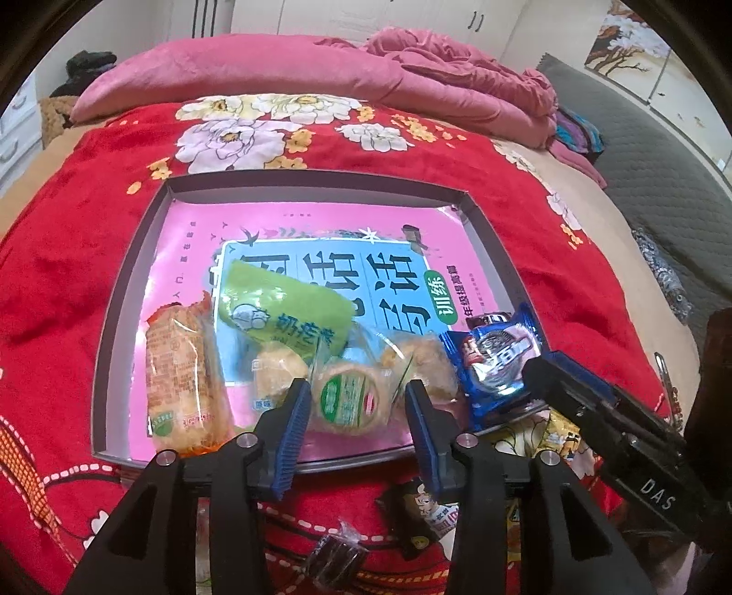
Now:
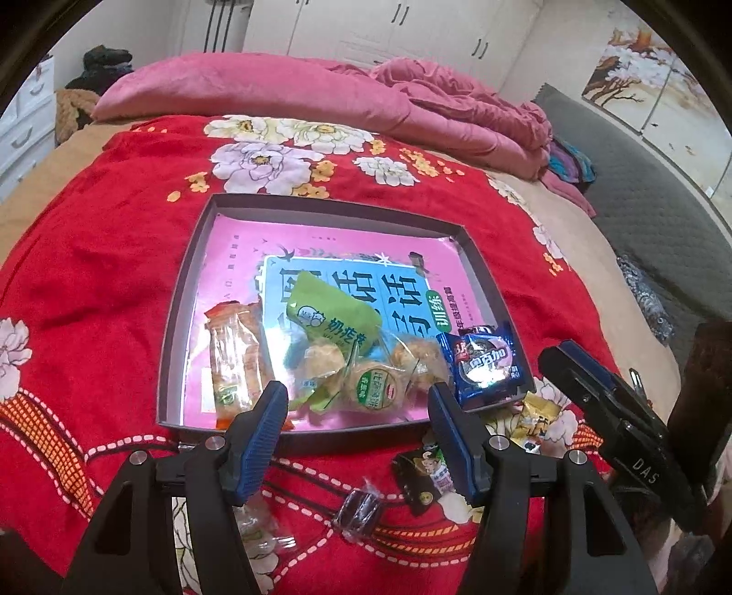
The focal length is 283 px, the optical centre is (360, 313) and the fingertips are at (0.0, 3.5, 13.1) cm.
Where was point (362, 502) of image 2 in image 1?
[335, 552]
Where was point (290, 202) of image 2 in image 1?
[256, 178]
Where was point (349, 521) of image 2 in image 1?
[321, 570]
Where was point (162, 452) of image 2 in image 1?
[108, 484]
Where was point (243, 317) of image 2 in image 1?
[181, 322]
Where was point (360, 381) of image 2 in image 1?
[325, 390]
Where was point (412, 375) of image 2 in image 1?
[402, 380]
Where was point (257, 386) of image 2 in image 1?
[195, 411]
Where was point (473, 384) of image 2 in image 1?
[492, 392]
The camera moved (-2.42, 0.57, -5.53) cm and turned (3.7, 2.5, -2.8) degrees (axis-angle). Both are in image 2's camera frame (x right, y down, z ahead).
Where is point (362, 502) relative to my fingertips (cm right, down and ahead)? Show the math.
Match in image 1: (335, 552)
Lens distortion: too large to triangulate
Depth ≈ 15.0 cm
Right of the camera ≈ 0.2 cm
Down from the camera ≈ 11.9 cm
Offset = (right, down, depth) − fingertips = (0.2, 11.9, 15.0) − (0.0, 3.5, 13.1) = (0.2, 8.4, 1.9) cm
Between the fingers? no
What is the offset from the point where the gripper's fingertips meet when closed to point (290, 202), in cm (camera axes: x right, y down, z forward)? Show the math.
Match in image 1: (256, 178)
Lens distortion: too large to triangulate
Depth ≈ 27.7 cm
Right of the camera ≈ -7.4 cm
Down from the camera ≈ -11.8 cm
Offset = (right, down, depth) − fingertips = (-7.4, -11.8, 27.7) − (0.0, 3.5, 13.1) = (-7.4, -15.3, 14.6) cm
Between the fingers? no
